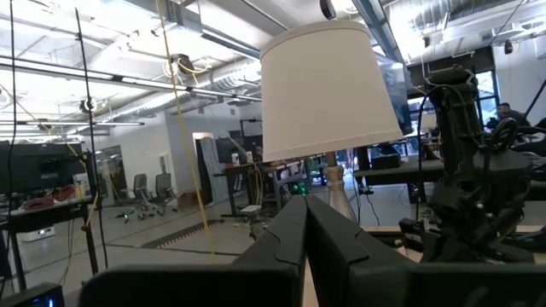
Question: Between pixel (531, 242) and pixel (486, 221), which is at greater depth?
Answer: pixel (531, 242)

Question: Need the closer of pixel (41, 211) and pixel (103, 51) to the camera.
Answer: pixel (41, 211)

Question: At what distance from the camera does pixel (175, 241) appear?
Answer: about 4.18 m

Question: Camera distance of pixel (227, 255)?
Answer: about 3.35 m

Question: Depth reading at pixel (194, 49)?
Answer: about 4.49 m

